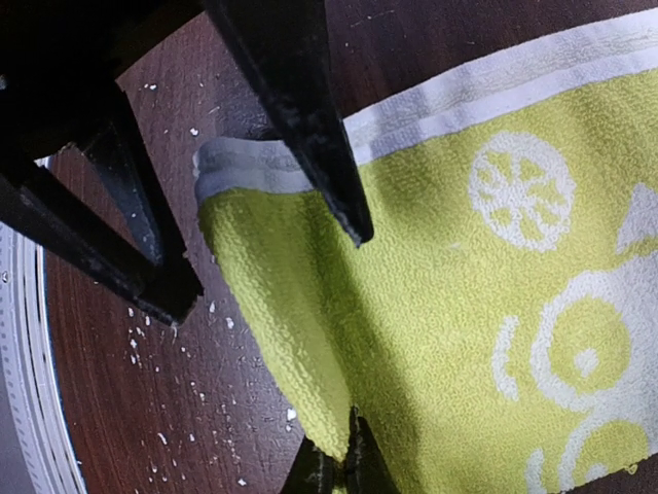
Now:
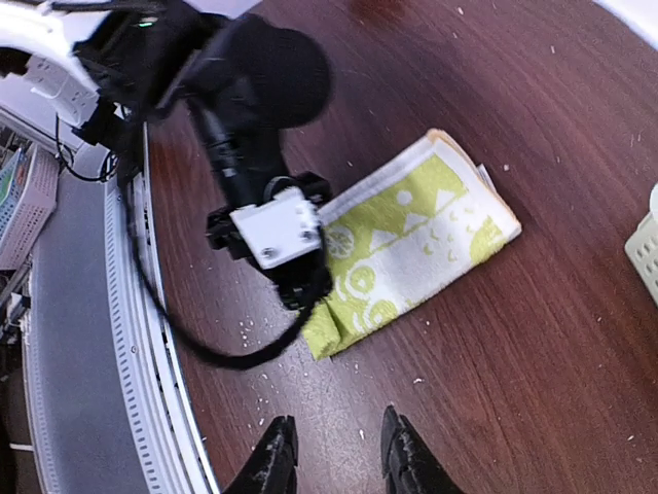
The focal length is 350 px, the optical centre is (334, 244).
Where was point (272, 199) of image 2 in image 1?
out of view
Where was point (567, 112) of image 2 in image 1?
out of view
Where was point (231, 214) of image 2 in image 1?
out of view
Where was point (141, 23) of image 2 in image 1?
out of view
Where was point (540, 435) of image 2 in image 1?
out of view
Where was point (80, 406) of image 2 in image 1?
out of view
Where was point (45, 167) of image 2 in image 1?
out of view
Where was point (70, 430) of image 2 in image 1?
out of view
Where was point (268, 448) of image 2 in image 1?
on the gripper
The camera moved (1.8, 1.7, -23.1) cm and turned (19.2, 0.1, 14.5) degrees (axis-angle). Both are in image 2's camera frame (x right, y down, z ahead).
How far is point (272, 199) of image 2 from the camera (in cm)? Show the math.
In image 1: out of view, so can't triangulate
Depth ~ 24.6 cm
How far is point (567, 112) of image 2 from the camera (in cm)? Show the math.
In image 1: out of view, so can't triangulate
Depth ~ 28.0 cm
